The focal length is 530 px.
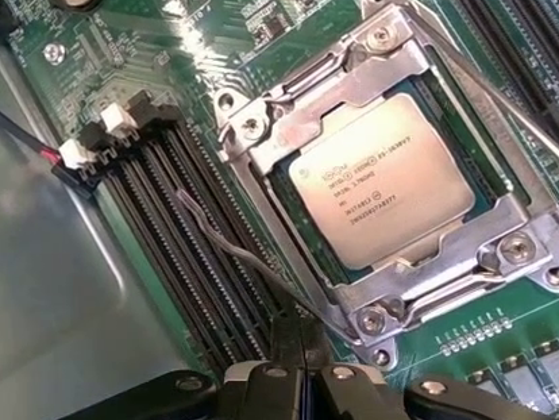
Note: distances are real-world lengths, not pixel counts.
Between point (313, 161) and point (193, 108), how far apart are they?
0.152ft

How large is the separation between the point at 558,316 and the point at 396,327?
4.4cm

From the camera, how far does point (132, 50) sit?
179mm

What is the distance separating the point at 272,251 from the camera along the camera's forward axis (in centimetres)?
17.3

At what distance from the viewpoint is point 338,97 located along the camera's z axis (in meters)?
0.154

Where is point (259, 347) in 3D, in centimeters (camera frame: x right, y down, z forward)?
(-0.7, 4.6, 17.9)

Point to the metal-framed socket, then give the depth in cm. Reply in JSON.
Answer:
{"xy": [527, 255], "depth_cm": 14.6}

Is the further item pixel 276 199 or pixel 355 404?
pixel 276 199

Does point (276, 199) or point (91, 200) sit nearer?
point (276, 199)

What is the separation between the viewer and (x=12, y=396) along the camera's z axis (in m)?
0.131

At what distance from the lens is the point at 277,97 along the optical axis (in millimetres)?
161

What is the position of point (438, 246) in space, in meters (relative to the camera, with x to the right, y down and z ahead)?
(0.045, 0.010, 0.152)

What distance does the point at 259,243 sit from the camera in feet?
0.571

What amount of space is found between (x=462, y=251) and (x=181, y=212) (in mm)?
90

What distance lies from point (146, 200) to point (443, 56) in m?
0.105

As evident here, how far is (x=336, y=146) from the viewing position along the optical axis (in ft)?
0.511

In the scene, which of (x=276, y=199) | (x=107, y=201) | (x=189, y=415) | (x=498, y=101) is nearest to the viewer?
(x=189, y=415)

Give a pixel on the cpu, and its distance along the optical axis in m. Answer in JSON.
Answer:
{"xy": [381, 181], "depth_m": 0.153}

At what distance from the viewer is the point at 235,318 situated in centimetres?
18.0
